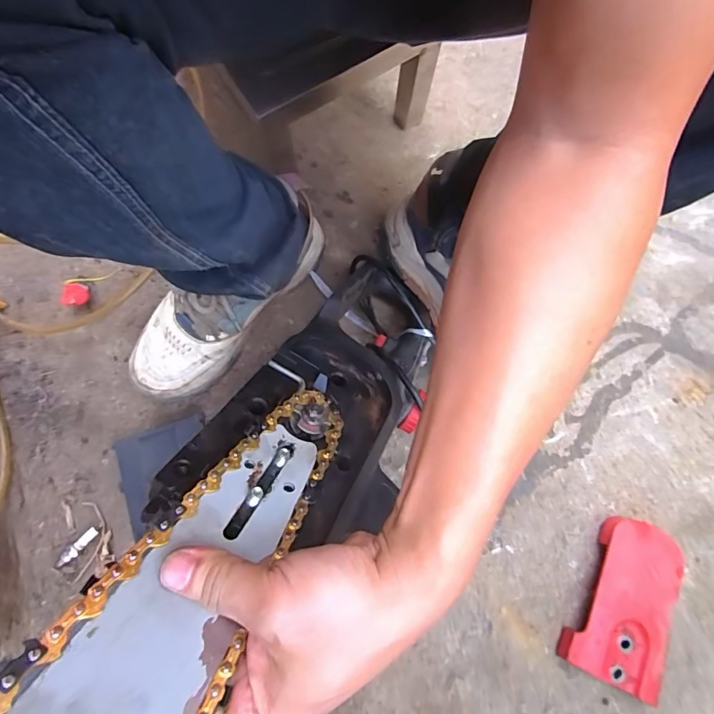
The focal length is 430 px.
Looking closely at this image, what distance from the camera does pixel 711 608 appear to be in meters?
0.501

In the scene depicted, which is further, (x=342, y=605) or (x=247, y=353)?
(x=247, y=353)

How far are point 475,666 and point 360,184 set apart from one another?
592 mm

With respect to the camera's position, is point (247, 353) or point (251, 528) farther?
point (247, 353)

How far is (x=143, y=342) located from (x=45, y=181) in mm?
328

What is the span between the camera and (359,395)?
368 millimetres

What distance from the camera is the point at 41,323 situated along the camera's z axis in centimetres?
54.5

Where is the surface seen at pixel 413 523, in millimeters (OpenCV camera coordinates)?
(26, 76, 199)

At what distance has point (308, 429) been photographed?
30.7cm

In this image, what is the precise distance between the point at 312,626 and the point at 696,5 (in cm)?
26.2

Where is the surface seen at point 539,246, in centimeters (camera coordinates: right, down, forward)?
(8.2, -5.0, 19.3)

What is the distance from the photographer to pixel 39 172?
7.04 inches

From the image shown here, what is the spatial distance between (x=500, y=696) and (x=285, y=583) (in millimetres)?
428

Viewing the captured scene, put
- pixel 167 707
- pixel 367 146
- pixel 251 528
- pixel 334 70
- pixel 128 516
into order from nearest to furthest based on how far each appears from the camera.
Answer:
pixel 167 707
pixel 251 528
pixel 334 70
pixel 128 516
pixel 367 146

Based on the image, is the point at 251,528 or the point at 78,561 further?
the point at 78,561

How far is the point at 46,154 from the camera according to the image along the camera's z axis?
173 millimetres

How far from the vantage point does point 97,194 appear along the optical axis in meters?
0.208

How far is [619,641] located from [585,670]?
0.168 feet

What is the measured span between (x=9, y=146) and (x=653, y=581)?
63.2 centimetres

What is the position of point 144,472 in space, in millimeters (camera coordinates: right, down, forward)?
(-240, 131, 496)

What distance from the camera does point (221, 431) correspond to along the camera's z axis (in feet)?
0.976

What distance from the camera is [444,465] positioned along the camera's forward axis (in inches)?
7.74

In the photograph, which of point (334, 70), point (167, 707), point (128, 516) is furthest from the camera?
point (128, 516)
